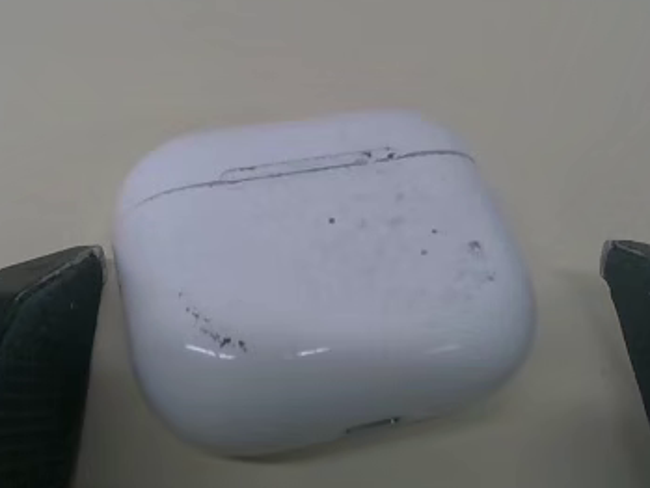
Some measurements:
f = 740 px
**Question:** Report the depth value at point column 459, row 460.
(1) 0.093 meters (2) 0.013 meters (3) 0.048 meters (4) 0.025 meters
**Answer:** (1) 0.093 meters

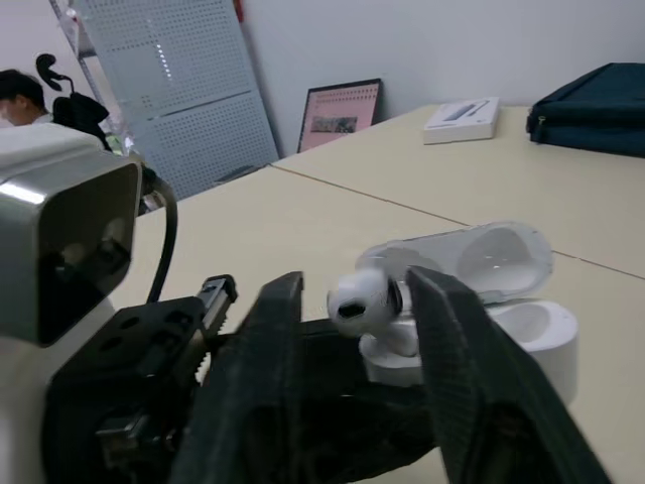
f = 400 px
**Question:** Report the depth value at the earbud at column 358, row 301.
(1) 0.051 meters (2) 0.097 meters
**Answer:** (2) 0.097 meters

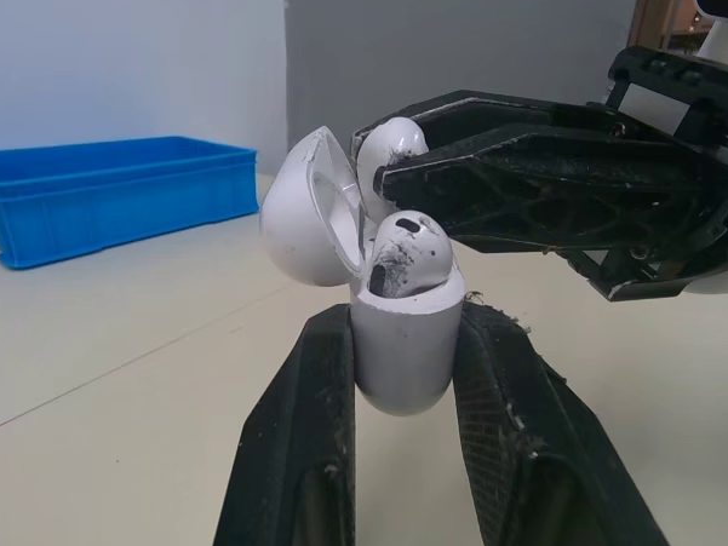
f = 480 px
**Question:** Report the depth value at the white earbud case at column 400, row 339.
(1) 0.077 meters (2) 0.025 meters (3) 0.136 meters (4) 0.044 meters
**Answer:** (1) 0.077 meters

